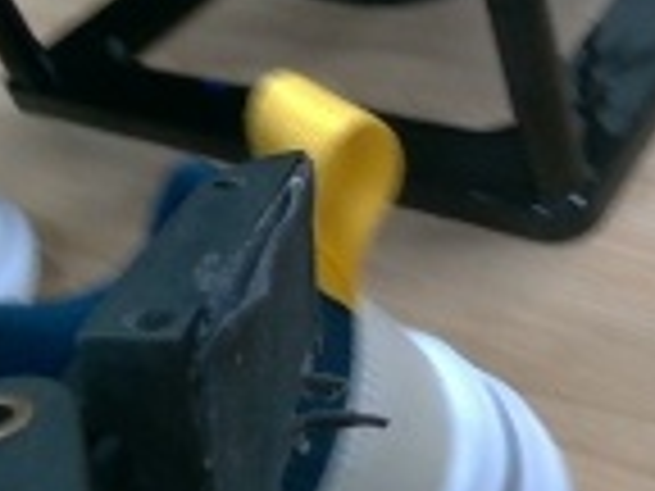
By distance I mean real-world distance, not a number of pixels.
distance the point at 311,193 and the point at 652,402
approx. 15.4 cm
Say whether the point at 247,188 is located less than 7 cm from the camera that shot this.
nope
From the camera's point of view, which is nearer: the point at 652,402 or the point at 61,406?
the point at 61,406
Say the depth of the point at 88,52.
approx. 42.1 cm
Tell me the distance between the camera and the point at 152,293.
approx. 7.8 cm
